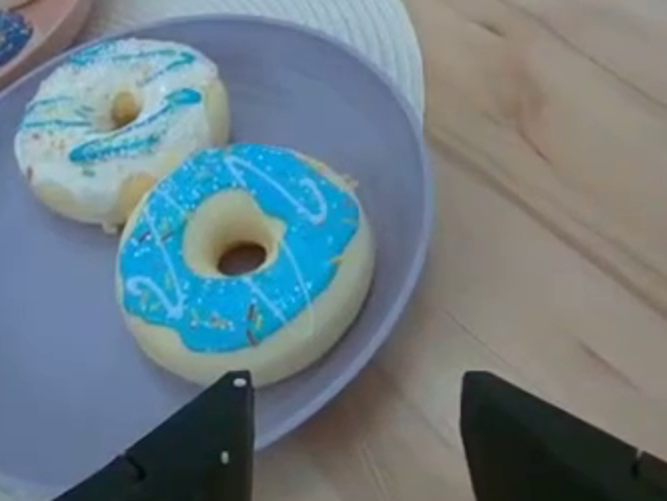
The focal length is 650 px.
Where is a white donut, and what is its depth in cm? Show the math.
Position in the image: (127, 109)
Edges: (32, 189), (204, 54)
Size in pixels = √((204 − 32)² + (189 − 54)²) = 219 px
Actual size ≈ 8.1 cm
Depth = focal length × actual size ÷ size in pixels = 650 × 8.1 ÷ 219 = 24.0 cm
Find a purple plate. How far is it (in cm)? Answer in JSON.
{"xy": [35, 391], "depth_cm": 21.6}
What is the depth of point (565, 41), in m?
0.264
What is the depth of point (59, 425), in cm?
20.6
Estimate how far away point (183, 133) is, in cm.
22.9
